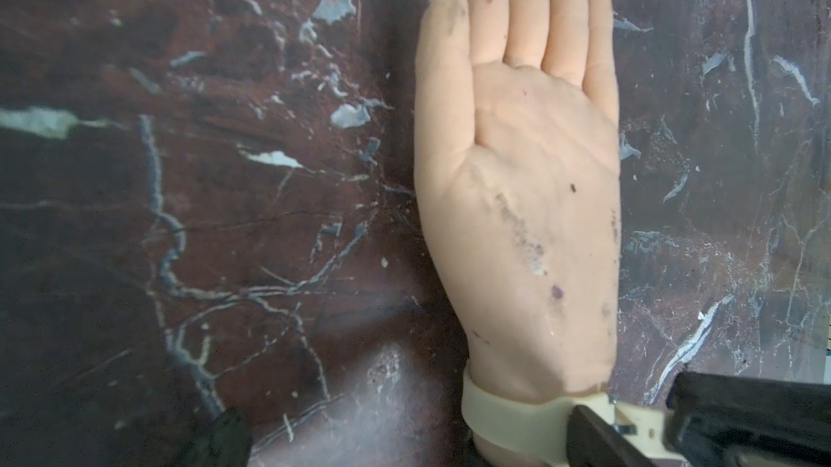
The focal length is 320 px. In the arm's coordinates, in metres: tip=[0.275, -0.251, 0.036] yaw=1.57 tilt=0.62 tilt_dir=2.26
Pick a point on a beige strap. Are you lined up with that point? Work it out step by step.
Beige strap: at (526, 428)
Spot straight below the gripper: (370, 380)
Error right in the image ≈ 0.035 m
Error up in the image ≈ -0.006 m
Image right, in the arm's axes = (cos(yaw), sin(yaw)) = (cos(1.57), sin(1.57)) = (0.001, 1.000)
Image up, in the arm's axes = (-sin(yaw), cos(yaw)) = (-1.000, 0.001)
Move = error right · image right + error up · image up = 0.035 · (0.001, 1.000) + (-0.006) · (-1.000, 0.001) = (0.006, 0.035) m
Target = tip + move = (0.275, -0.251) + (0.006, 0.035) = (0.281, -0.216) m
Distance to move = √(0.006² + 0.035²) = 0.036 m
Lined up (within 0.02 m)? 0.036 ≥ 0.02, so no
